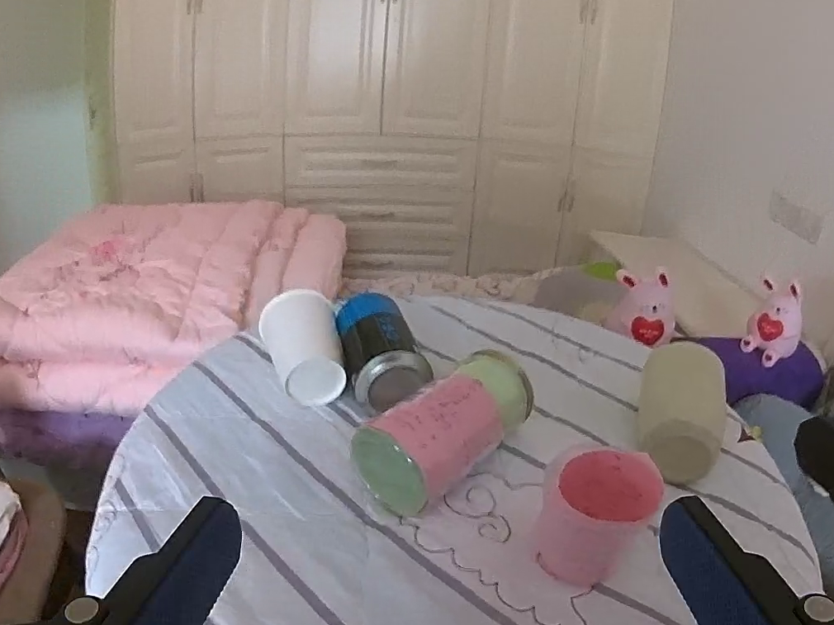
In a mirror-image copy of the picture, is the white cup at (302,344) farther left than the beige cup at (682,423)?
no

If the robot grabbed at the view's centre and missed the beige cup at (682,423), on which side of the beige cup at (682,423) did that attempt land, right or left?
left

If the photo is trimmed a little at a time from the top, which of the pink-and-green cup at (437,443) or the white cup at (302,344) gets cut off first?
the white cup

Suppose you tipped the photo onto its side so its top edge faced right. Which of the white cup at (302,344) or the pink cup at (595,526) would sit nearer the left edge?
the pink cup

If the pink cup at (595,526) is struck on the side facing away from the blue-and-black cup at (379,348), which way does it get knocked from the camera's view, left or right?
left

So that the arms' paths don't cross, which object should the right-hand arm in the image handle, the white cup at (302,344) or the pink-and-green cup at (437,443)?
the pink-and-green cup

